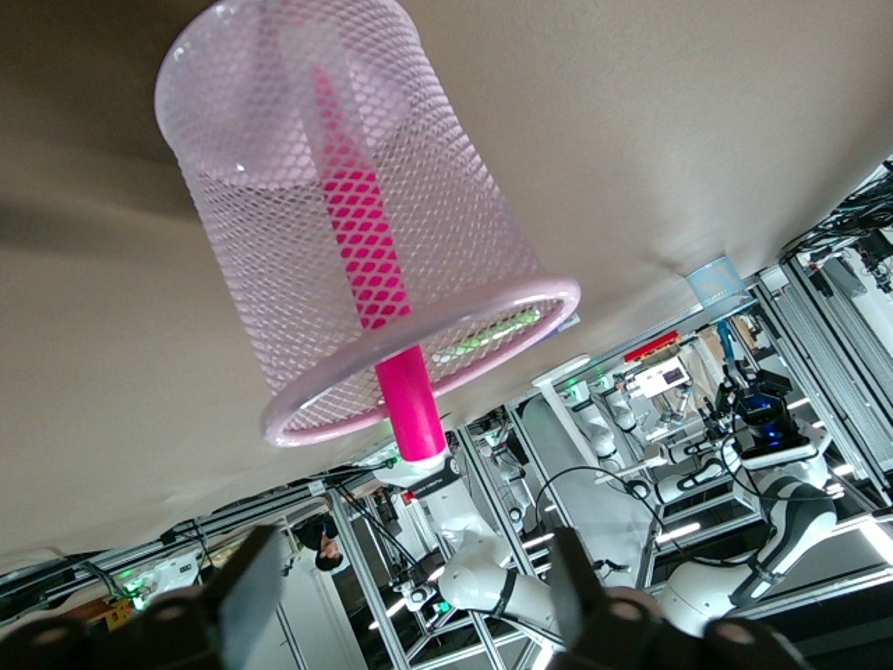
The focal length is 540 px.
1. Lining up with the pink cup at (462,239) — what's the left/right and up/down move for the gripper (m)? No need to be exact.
right by 0.01, up by 0.09
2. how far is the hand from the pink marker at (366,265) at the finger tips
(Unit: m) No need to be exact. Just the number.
0.09
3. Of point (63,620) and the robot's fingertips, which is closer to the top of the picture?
the robot's fingertips
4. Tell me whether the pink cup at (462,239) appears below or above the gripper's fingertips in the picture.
above
